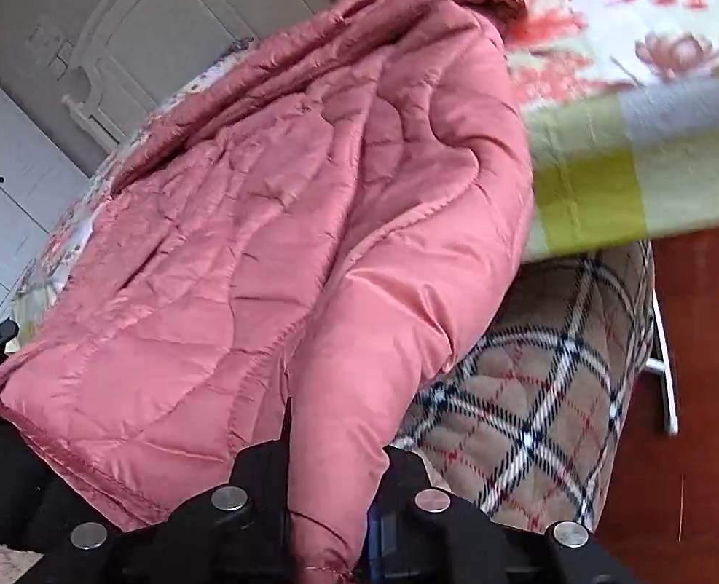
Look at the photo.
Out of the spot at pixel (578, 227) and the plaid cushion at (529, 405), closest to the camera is the spot at pixel (578, 227).
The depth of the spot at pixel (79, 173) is 220 cm.
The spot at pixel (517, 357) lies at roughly 28 cm from the camera.
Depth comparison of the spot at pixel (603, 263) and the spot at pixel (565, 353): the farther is the spot at pixel (603, 263).
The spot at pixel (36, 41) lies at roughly 153 cm from the camera.
